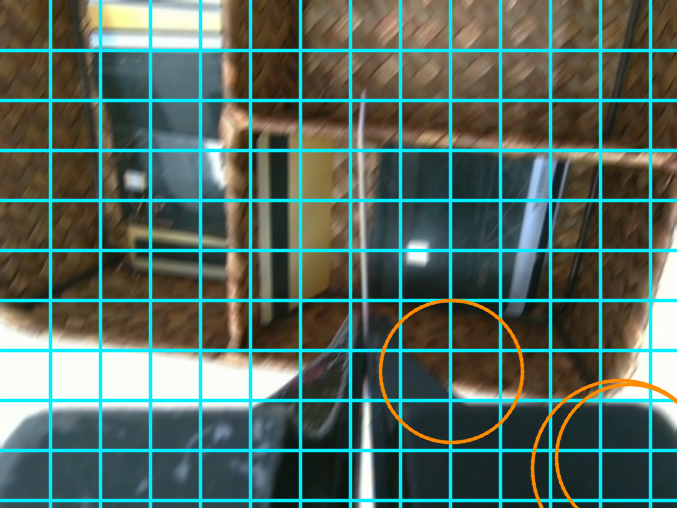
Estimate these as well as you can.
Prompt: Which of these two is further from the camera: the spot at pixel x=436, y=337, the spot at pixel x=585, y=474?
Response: spot at pixel x=436, y=337

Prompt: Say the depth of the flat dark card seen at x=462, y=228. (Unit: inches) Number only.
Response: 8.8

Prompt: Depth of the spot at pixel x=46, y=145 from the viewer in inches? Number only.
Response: 8.7

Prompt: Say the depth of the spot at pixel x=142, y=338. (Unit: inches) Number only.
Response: 8.0

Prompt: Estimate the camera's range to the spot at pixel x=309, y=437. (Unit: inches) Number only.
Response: 1.6

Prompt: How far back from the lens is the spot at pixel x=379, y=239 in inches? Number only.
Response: 9.3

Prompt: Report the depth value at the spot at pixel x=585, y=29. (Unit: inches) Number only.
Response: 7.5

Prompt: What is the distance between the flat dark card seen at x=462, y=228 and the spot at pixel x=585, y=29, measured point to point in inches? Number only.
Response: 4.1

